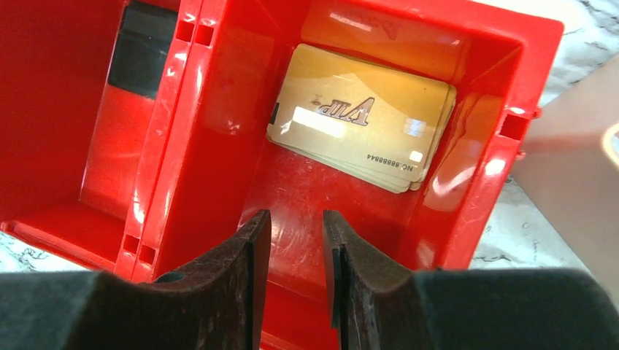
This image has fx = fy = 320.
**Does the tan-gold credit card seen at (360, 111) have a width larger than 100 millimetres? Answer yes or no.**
no

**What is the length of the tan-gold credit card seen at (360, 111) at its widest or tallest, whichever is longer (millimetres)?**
88 millimetres

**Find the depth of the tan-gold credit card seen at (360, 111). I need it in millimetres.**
174 millimetres

